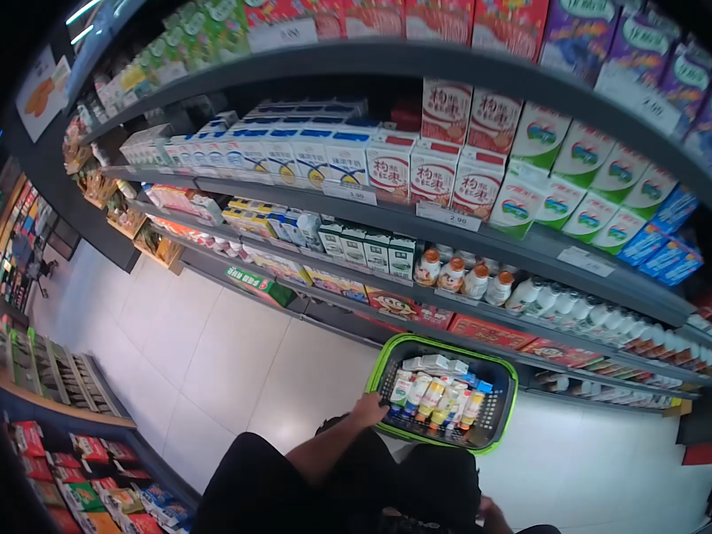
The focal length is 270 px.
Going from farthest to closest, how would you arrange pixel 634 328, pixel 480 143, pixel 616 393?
pixel 616 393
pixel 634 328
pixel 480 143

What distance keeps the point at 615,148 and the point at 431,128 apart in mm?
266

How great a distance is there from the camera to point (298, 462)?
0.390 m

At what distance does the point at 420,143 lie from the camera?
35.5cm

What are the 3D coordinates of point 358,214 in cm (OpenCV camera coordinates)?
(0.3, -11.9, 61.3)

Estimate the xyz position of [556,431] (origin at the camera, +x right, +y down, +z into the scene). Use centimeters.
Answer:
(106.9, 91.2, 98.4)

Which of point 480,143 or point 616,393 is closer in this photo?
point 480,143

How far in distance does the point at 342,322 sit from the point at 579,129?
4.227 ft

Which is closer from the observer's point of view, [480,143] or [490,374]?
[480,143]

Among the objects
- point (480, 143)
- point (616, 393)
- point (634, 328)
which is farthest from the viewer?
point (616, 393)

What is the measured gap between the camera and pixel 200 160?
1.774ft

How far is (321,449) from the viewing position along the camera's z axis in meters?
0.453

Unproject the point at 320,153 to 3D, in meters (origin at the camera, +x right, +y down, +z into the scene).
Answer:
(-0.060, -0.180, 0.405)

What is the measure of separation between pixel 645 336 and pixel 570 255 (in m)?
0.464

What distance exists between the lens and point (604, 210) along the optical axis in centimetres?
28.2

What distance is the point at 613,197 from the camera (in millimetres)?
257

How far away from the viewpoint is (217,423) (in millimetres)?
1382

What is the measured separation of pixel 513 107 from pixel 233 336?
161.0 centimetres

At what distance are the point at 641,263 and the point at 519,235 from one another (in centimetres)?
27.9

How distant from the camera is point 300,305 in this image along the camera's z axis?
4.713 feet

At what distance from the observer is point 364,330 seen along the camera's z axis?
1.352 metres

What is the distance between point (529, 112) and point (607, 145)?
0.118 metres
